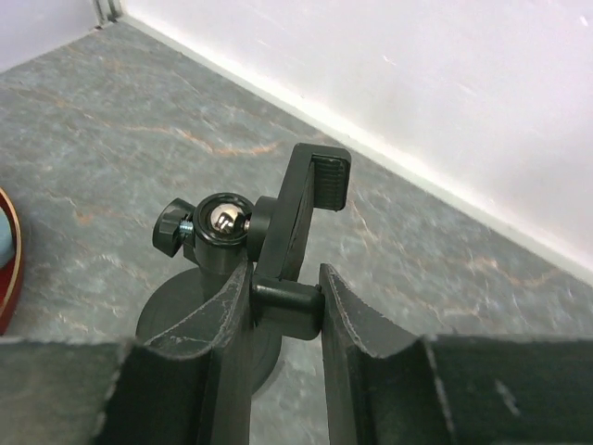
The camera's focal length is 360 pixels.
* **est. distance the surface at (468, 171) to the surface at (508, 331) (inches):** 7
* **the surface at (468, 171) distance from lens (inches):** 16
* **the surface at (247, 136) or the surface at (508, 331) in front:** surface at (508, 331)
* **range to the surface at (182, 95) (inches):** 18
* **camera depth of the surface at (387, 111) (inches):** 17
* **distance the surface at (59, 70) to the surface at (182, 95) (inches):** 7
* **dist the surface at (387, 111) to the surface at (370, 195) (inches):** 4
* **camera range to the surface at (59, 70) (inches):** 18
